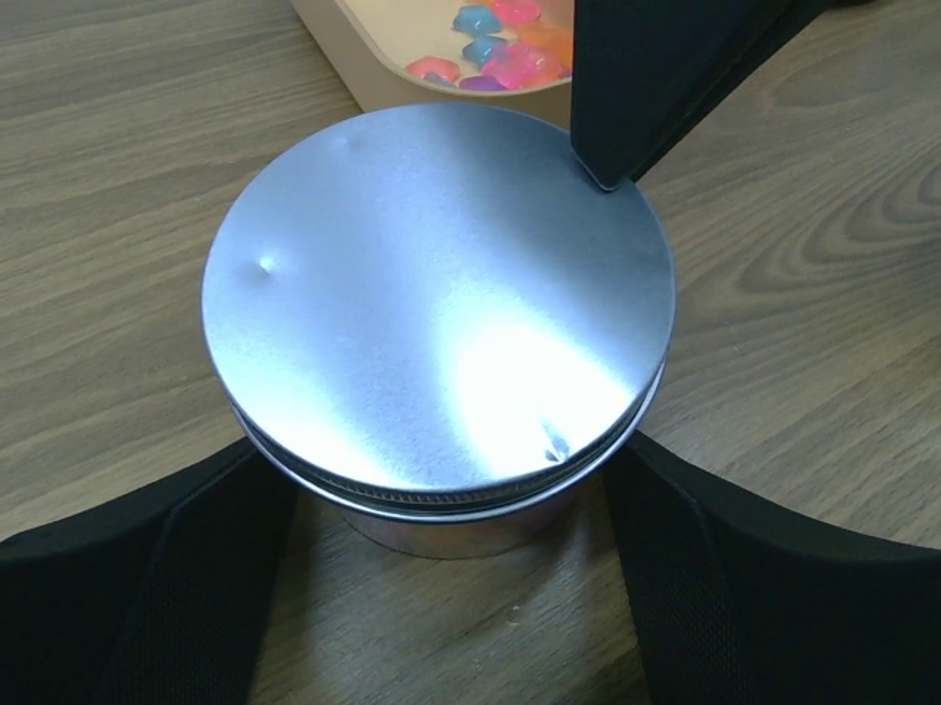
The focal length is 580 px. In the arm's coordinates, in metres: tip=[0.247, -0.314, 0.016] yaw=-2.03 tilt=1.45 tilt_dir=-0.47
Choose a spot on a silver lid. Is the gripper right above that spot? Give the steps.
Silver lid: at (438, 316)
Spot straight below the gripper: (449, 432)
Error right in the image ≈ -0.001 m
Error up in the image ≈ -0.008 m (measured parallel to the ground, though from here the point appears above the landing spot)
Image right, in the arm's axes = (cos(yaw), sin(yaw)) = (cos(-2.03), sin(-2.03)) = (-0.443, -0.896)
Image up, in the arm's axes = (-sin(yaw), cos(yaw)) = (0.896, -0.443)
Move = error right × image right + error up × image up = -0.001 × (-0.443, -0.896) + (-0.008) × (0.896, -0.443) = (-0.007, 0.004) m
Goal = tip + move = (0.247, -0.314) + (-0.007, 0.004) = (0.240, -0.310) m
Length of the move = √((-0.007)² + 0.004²) = 0.008 m
Lined up (within 0.02 m)? 0.008 < 0.02, so yes
